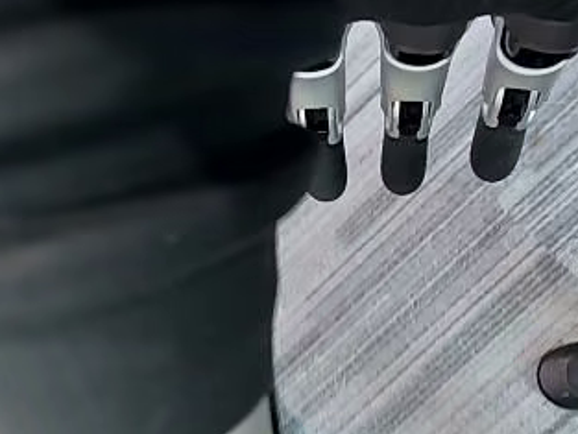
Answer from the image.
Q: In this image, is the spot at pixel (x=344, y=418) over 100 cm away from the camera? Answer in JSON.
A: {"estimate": false}
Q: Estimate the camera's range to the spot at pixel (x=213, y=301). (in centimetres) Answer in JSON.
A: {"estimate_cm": 6.3}
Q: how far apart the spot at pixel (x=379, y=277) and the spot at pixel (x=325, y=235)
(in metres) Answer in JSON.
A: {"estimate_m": 0.086}
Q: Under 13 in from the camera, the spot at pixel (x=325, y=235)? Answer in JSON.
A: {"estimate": false}
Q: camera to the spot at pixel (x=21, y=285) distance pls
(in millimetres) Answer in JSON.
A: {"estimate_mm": 54}
